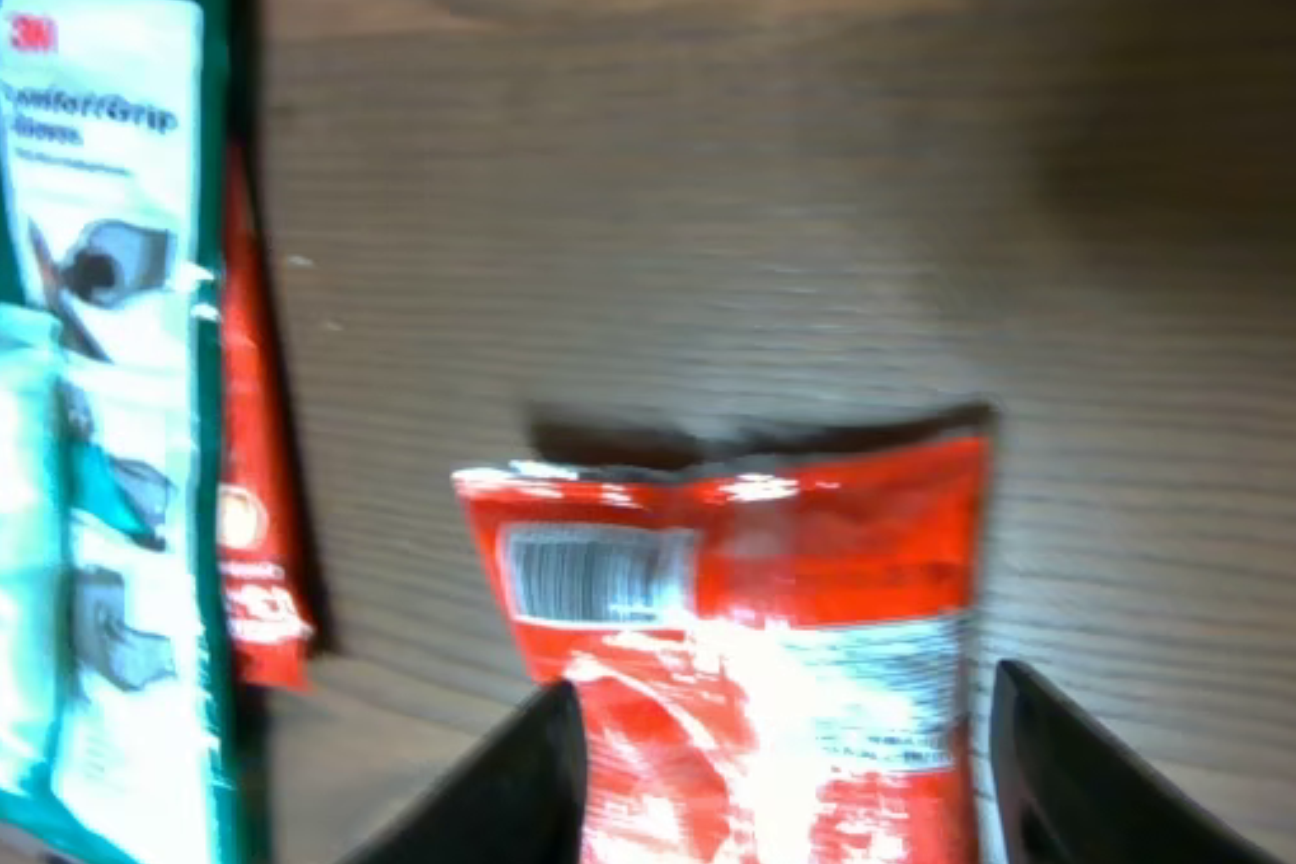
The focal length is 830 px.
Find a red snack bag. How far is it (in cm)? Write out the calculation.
Location: (743, 598)
Edge pixels: (529, 668), (959, 668)
Apparent span = 959 − 529 = 430 px
Actual span ≈ 8.8 cm
Distance = focal length × actual span / apparent span = 830 × 8.8 / 430 = 17.0 cm
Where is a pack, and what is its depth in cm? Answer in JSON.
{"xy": [95, 87], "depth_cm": 19.1}
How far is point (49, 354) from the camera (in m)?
0.21
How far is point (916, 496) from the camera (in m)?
0.16
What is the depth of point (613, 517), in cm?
17.0
